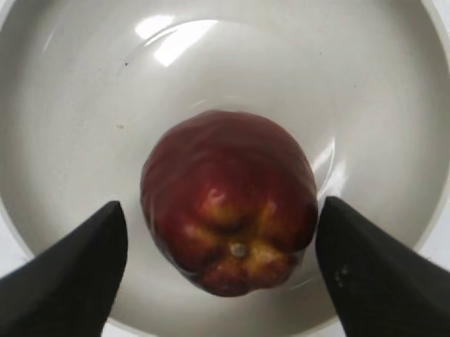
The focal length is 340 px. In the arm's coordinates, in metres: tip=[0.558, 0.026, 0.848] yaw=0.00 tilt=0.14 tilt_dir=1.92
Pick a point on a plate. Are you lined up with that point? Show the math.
Plate: at (85, 126)
Spot straight below the gripper: (223, 228)
Gap right in the image ≈ -0.065 m
Gap up in the image ≈ 0.025 m
Image right, in the arm's axes = (cos(yaw), sin(yaw)) = (cos(0.00), sin(0.00)) = (1.000, 0.000)
Image up, in the arm's axes = (-sin(yaw), cos(yaw)) = (0.000, 1.000)
Move = gap right × image right + gap up × image up = -0.065 × (1.000, 0.000) + 0.025 × (0.000, 1.000) = (-0.065, 0.025) m
New position = tip + move = (0.558, 0.026) + (-0.065, 0.025) = (0.493, 0.051) m
Distance to move = √((-0.065)² + 0.025²) = 0.070 m
Lined up (within 0.02 m)? 0.070 ≥ 0.02, so no
